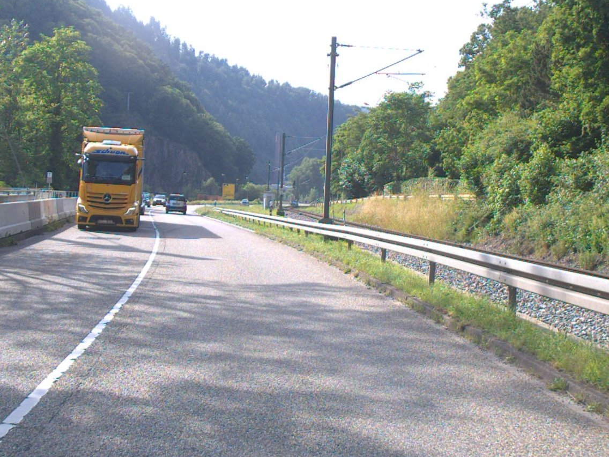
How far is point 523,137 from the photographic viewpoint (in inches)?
1643

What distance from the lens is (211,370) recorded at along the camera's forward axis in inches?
304

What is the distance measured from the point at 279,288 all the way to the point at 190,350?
616 centimetres

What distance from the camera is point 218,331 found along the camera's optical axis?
32.7 ft

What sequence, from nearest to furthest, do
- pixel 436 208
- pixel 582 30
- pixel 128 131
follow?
pixel 582 30
pixel 128 131
pixel 436 208

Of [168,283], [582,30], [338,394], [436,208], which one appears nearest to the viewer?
[338,394]

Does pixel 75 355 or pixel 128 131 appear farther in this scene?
pixel 128 131

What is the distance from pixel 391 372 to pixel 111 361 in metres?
2.61

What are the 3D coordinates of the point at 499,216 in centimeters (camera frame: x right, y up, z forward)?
(728, 43, 3257)

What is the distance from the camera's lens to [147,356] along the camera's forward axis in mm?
8330

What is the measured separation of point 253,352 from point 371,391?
77.4 inches

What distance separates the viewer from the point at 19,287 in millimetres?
14091

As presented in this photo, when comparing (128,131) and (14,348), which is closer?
(14,348)

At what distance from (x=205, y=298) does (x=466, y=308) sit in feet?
14.0

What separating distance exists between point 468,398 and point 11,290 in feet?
29.5

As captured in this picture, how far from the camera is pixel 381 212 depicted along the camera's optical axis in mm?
56213

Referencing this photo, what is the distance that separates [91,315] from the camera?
11.2 m

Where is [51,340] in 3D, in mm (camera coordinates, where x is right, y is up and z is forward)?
(-2691, -1135, 9206)

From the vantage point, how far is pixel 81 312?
11.4 m

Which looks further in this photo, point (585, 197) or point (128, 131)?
point (128, 131)

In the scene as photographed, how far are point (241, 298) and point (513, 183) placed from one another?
21170mm

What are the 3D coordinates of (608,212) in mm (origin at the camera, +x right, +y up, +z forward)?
(8170, 413, 23517)

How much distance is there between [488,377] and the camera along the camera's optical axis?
25.5ft
